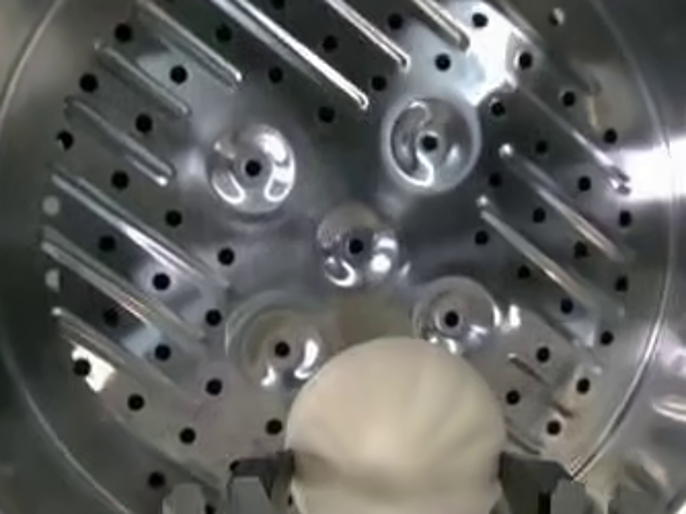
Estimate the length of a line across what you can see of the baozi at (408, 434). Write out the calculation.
Physical size ≈ 7.8 cm
Opposite edges: (284, 434), (504, 434)
Apparent size = 504 - 284 = 220 px
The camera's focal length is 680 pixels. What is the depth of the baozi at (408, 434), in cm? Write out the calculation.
Depth = focal length · physical size / apparent size = 680 · 7.8 / 220 = 24.1 cm
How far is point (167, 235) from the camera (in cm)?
26.8
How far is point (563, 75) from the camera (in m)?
0.285
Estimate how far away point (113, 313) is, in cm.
27.1
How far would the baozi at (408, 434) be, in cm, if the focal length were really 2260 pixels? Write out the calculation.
Depth = focal length · physical size / apparent size = 2260 · 7.8 / 220 = 80.1 cm
